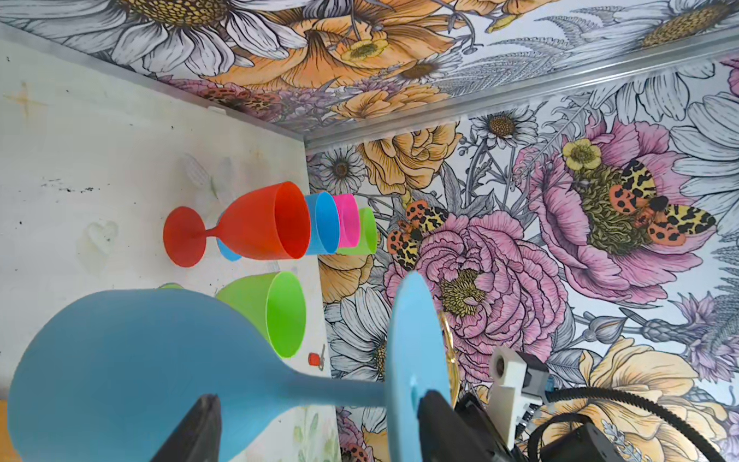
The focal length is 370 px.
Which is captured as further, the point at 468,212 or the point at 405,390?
the point at 468,212

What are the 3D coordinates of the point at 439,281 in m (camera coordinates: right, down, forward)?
(0.151, 0.104, 0.864)

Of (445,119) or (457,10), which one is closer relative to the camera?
(457,10)

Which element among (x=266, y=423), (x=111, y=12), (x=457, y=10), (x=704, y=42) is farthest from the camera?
(x=704, y=42)

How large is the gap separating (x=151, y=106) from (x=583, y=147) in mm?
768

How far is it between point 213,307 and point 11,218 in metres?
0.270

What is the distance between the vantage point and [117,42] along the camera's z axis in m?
0.359

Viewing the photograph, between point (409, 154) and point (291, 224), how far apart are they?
48.1cm

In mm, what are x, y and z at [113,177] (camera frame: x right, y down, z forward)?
(-284, -55, 373)

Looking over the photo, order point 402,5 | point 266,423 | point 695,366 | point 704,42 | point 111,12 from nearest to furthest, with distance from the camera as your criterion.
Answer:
point 266,423, point 111,12, point 402,5, point 704,42, point 695,366

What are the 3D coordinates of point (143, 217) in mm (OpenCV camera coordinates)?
(-269, -15, 407)

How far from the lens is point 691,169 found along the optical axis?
0.729m

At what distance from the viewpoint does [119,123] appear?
38.3 centimetres

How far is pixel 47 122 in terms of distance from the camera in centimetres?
31.0

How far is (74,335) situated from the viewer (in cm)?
14.2

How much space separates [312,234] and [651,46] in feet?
2.239

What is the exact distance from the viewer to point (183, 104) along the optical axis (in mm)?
483

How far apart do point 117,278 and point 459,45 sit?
534 millimetres

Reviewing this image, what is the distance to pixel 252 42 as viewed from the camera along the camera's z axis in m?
0.418

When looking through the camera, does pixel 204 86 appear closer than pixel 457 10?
No

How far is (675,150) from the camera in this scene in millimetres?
733

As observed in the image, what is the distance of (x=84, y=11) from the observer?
30.0cm

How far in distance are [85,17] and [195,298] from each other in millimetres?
327
